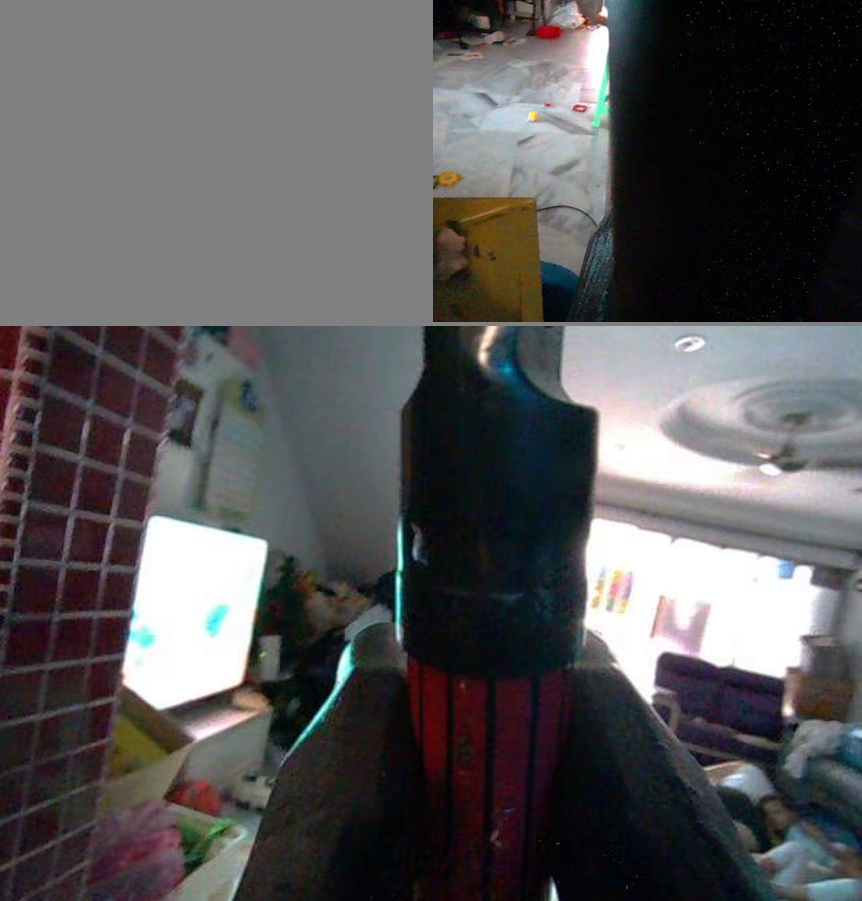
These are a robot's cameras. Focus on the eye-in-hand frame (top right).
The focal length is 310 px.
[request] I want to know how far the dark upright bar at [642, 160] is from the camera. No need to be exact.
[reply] About 0.05 metres.
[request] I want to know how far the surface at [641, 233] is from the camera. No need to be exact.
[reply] About 0.06 metres.
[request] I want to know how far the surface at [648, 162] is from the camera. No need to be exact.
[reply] About 0.05 metres.
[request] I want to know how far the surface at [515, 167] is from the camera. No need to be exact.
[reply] About 1.27 metres.
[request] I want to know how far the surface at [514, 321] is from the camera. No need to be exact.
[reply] About 0.53 metres.
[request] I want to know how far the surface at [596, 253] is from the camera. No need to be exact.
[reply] About 0.08 metres.
